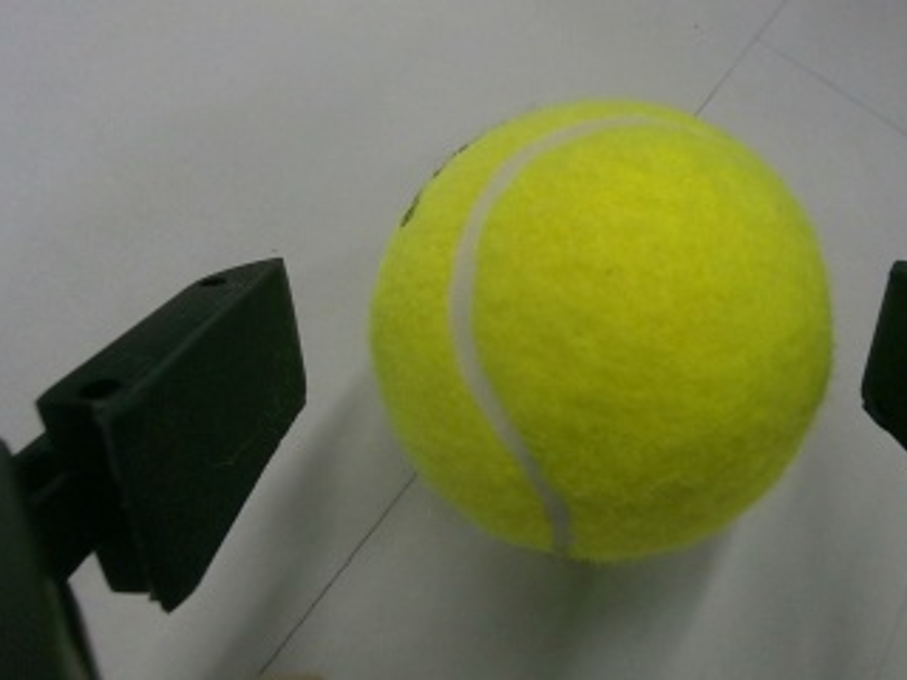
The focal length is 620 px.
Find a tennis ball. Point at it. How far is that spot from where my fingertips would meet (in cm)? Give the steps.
Where the fingertips would meet: pixel (571, 313), depth ≈ 10.8 cm
Tennis ball: pixel (599, 321), depth ≈ 6.4 cm
Ahead = object depth - fingertip depth = 6.4 - 10.8 = -4.4 cm
Right of the fingertips ≈ 0.1 cm
Down from the fingertips ≈ 0.3 cm
Straight-line distance = √(ahead² + right² + down²) = √((-4.4)² + 0.1² + 0.3²) = 4.4 cm
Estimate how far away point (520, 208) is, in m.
0.068
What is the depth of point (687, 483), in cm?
6.9
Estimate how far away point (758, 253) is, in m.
0.070
